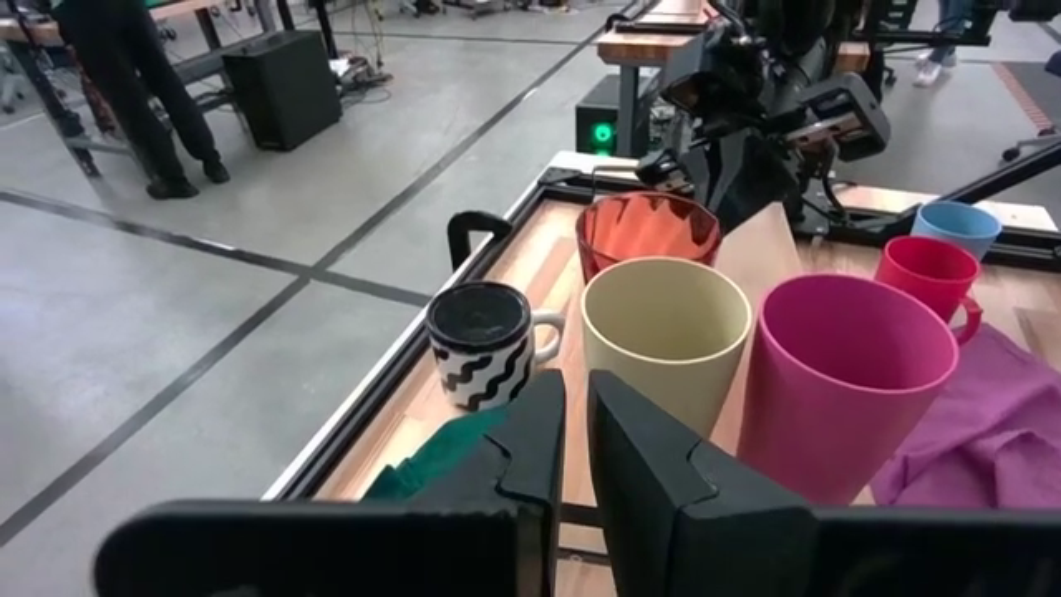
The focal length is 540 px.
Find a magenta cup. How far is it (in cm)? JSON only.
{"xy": [852, 365], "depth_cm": 26.4}
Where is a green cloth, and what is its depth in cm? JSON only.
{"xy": [443, 450], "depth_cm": 45.1}
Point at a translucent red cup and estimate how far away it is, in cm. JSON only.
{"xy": [639, 224], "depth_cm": 36.2}
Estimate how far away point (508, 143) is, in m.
3.220
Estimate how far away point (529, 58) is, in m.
4.581
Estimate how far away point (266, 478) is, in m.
1.511
